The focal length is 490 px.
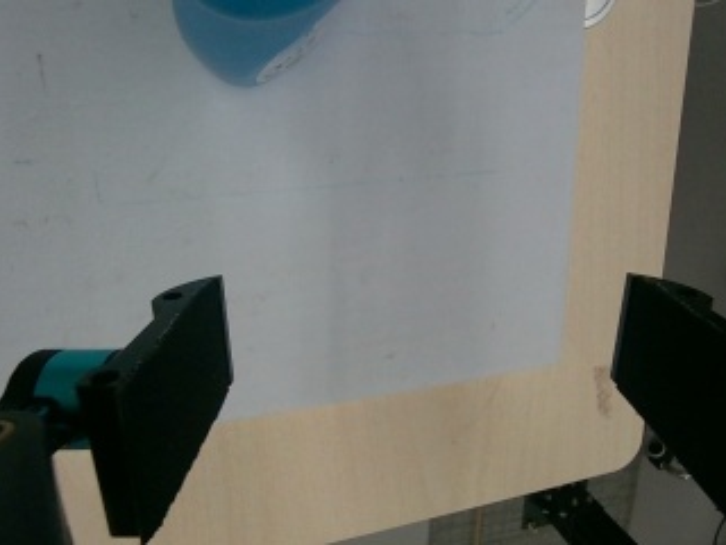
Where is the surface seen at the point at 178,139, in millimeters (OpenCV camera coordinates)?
(-86, -62, 230)

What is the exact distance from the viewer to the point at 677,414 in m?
0.084

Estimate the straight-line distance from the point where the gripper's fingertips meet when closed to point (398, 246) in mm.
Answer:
161

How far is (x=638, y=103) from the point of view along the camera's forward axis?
308 mm

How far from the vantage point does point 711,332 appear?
3.02 inches

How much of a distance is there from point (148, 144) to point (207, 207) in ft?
0.126

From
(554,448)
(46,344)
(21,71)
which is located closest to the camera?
(21,71)

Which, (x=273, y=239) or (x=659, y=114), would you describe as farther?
(x=659, y=114)

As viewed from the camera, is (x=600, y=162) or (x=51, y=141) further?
(x=600, y=162)

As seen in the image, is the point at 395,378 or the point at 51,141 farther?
the point at 395,378

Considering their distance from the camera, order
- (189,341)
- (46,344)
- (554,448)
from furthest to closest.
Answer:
(554,448) → (46,344) → (189,341)

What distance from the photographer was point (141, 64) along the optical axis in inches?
8.59

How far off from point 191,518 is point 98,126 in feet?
0.741

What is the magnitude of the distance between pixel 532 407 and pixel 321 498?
6.17 inches

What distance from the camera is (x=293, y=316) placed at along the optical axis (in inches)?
10.49

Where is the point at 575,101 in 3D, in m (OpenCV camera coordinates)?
(0.120, -0.097, 0.276)

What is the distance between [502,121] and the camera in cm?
26.8

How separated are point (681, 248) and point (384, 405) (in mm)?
1177

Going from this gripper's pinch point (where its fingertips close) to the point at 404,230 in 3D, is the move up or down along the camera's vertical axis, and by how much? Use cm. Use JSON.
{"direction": "up", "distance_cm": 2.9}

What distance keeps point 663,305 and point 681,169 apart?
1.271m

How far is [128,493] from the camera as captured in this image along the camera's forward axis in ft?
0.219

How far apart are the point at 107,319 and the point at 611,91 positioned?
0.314 metres

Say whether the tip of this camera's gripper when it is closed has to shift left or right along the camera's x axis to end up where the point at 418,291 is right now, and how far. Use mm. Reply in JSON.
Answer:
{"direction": "right", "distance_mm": 22}

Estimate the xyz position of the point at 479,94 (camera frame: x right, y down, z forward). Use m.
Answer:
(0.062, -0.095, 0.260)

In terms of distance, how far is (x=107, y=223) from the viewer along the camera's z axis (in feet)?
0.760

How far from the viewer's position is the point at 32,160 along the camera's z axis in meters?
0.217

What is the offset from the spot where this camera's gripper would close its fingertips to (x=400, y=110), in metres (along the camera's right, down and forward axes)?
(0.009, -0.089, 0.140)
